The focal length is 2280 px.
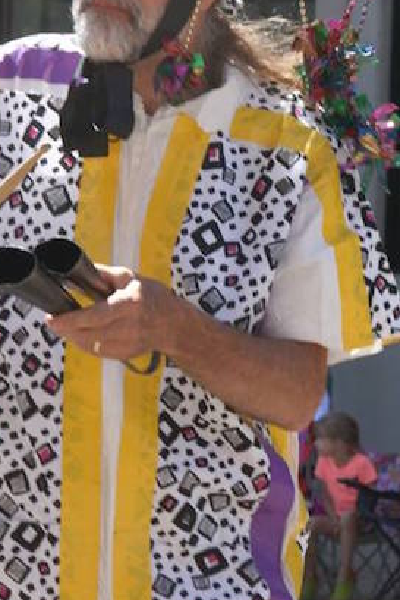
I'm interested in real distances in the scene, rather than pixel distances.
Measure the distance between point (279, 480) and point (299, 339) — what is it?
0.21 metres

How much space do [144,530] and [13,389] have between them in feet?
0.93

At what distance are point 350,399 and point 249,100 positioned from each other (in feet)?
35.9

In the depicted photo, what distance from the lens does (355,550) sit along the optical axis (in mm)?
12881

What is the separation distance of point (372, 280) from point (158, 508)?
501 millimetres

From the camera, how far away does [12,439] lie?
3348mm

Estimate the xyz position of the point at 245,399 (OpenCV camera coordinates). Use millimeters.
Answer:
(64, 141, 3250)

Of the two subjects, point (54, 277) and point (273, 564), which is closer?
point (54, 277)

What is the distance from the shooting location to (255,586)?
11.0 feet

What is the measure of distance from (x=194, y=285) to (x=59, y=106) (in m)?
0.35

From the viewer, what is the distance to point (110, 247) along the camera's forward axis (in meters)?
3.40

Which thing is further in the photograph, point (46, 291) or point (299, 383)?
point (299, 383)

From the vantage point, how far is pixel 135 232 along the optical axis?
11.1 ft

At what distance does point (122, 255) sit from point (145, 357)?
0.27m

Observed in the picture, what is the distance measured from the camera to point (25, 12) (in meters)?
16.4

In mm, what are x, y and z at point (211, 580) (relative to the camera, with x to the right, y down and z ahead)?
(17, 405, 3319)

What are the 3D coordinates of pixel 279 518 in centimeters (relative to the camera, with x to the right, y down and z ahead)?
(12, 32, 340)

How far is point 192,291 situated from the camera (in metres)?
3.35

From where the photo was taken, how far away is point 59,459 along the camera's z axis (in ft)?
10.9

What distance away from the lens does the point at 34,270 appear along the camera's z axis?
9.11 feet

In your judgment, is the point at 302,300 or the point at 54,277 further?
the point at 302,300
